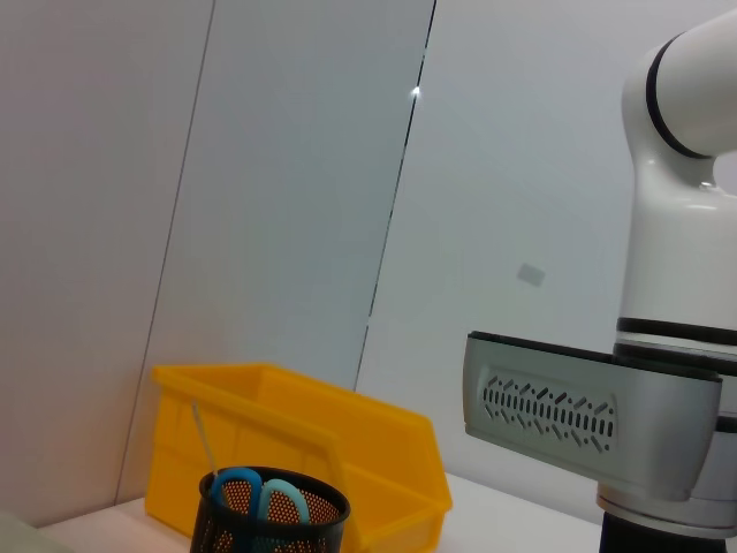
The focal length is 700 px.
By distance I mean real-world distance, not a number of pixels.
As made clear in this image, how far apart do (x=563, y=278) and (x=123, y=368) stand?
1.734ft

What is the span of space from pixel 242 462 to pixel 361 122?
1.492ft

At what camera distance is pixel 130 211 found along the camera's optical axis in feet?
1.78

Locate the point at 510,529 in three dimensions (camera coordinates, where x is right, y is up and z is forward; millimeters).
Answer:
(154, -258, 727)

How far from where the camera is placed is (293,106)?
703 millimetres

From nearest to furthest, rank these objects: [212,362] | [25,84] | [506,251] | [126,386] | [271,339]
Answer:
1. [25,84]
2. [126,386]
3. [212,362]
4. [271,339]
5. [506,251]

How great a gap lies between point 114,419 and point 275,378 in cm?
15.2

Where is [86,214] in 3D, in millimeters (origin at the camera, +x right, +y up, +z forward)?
(-196, 46, 506)

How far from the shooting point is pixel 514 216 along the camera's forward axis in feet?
2.90

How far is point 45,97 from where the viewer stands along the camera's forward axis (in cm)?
46.0

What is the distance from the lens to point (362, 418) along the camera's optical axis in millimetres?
611

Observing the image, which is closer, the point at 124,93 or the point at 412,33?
the point at 124,93

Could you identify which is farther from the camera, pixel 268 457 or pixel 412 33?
pixel 412 33

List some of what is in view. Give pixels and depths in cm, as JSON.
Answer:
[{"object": "pen holder", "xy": [273, 532], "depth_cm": 34.8}, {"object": "scissors", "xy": [261, 497], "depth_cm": 38.1}]

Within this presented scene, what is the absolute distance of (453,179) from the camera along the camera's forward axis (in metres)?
0.92

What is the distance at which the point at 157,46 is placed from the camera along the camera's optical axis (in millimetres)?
535

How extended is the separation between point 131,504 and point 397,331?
1.432ft

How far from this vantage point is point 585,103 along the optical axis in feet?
2.81
